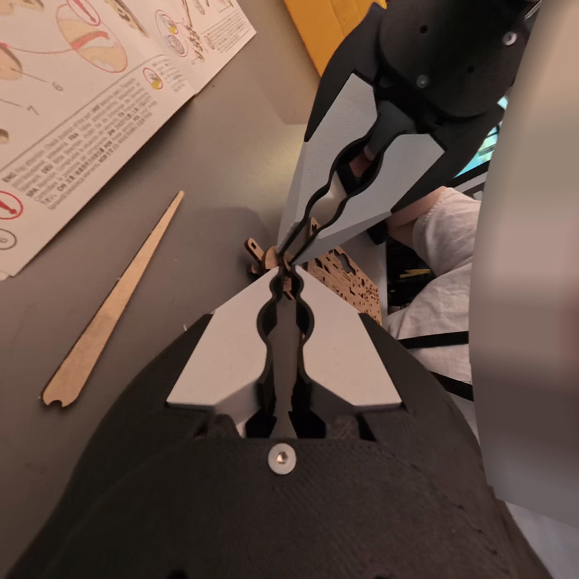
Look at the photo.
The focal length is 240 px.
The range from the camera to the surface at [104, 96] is 97 mm.
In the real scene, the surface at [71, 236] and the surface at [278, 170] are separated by 170 mm, point to point.
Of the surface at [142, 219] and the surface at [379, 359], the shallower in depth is the surface at [379, 359].
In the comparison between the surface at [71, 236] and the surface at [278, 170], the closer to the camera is the surface at [71, 236].
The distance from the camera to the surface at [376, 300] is 339 mm.
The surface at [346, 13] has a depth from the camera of 313 mm.
